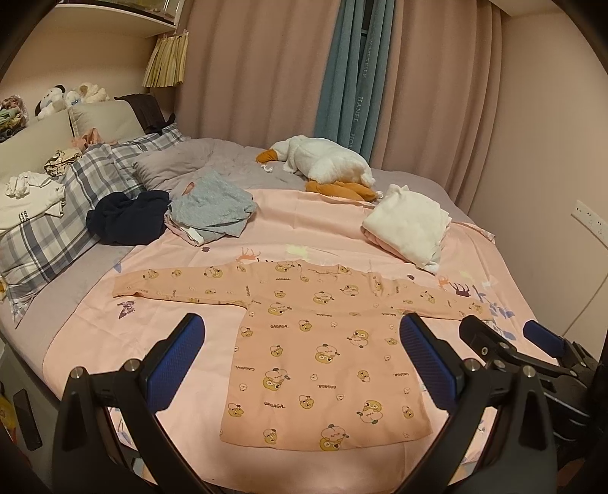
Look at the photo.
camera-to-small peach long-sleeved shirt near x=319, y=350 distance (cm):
41
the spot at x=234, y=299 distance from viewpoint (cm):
49
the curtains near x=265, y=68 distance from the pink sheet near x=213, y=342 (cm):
145
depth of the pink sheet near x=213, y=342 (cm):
39
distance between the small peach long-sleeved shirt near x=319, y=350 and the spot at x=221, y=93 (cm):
148
